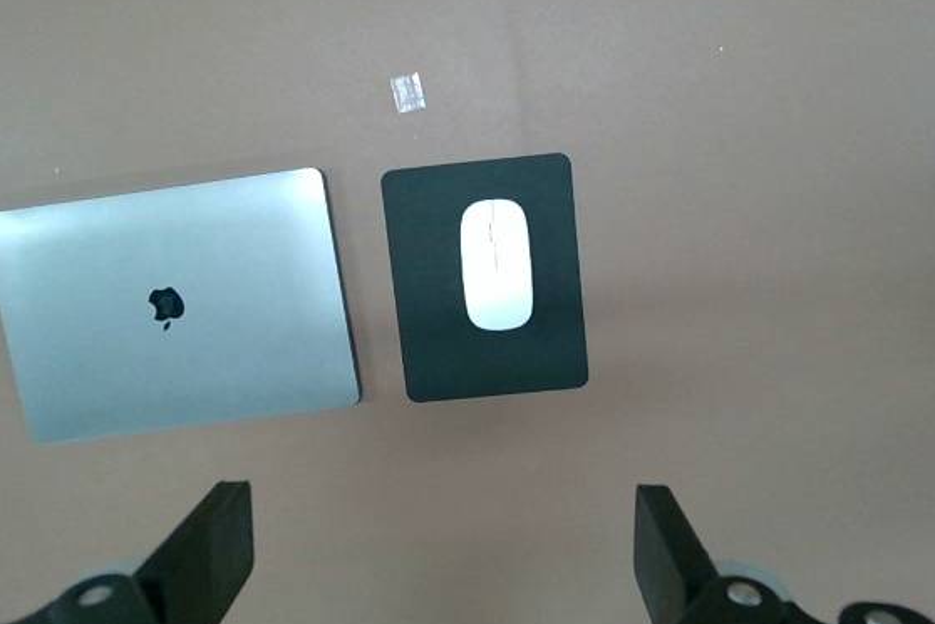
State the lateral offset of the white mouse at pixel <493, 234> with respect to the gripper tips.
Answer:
Right 0.016 meters.
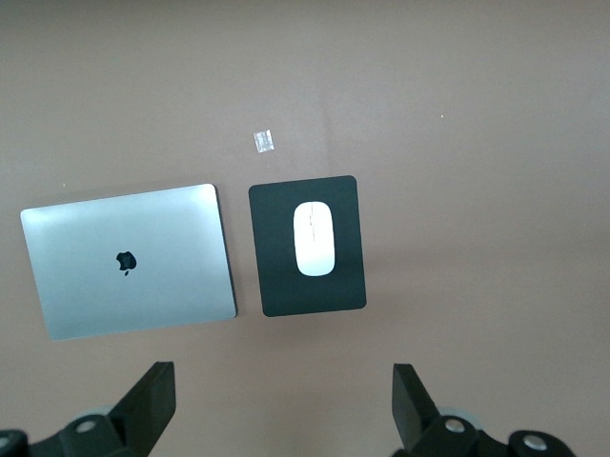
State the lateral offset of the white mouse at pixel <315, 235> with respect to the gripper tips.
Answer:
Right 0.020 meters.
